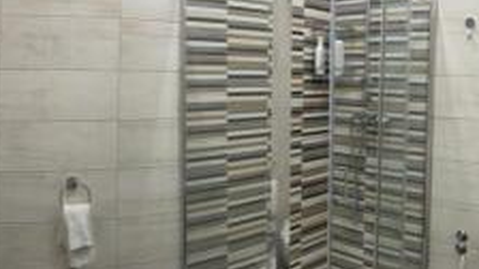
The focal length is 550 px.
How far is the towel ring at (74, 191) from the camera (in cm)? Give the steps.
Opposite edges: (60, 190), (92, 190)
Physical size ≈ 13.8 cm
Apparent size = 92 - 60 = 32 px
Distance = focal length × physical size / apparent size = 550 × 13.8 / 32 = 237.2 cm
